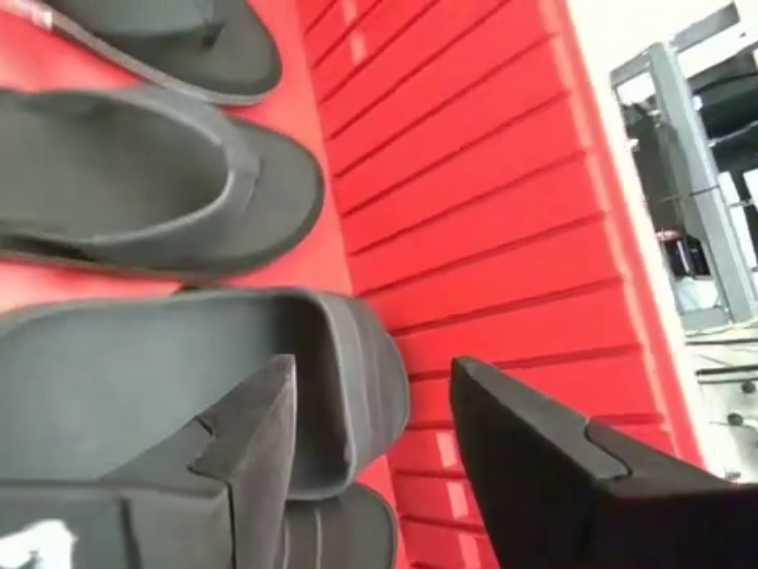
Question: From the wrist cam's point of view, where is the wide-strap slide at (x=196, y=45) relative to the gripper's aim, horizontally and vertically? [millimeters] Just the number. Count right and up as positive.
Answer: (-95, 88)

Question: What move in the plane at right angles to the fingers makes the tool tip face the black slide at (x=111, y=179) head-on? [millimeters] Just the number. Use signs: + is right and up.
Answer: (-128, 13)

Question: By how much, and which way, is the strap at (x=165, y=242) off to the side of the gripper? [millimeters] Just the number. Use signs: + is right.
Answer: -93

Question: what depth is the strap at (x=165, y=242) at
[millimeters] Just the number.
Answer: 266

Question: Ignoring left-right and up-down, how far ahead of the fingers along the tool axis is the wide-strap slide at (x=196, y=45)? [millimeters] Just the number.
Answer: 277

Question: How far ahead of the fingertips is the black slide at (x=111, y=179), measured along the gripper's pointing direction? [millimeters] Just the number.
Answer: 189

